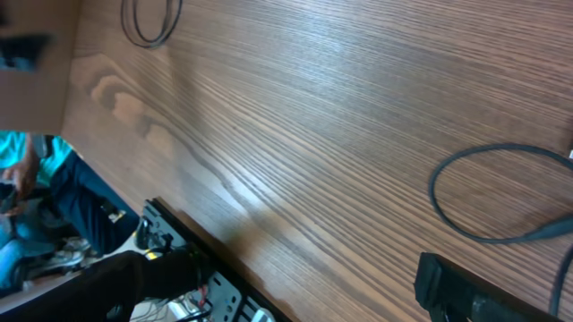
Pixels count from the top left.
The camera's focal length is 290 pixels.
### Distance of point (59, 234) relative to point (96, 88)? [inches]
About 75.1 inches.

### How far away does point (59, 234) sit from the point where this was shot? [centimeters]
About 197.7 centimeters.

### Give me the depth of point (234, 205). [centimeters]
About 41.5 centimeters.

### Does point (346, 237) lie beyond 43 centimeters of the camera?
No.

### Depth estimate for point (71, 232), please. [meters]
About 2.038 meters.

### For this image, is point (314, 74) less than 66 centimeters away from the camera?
Yes.

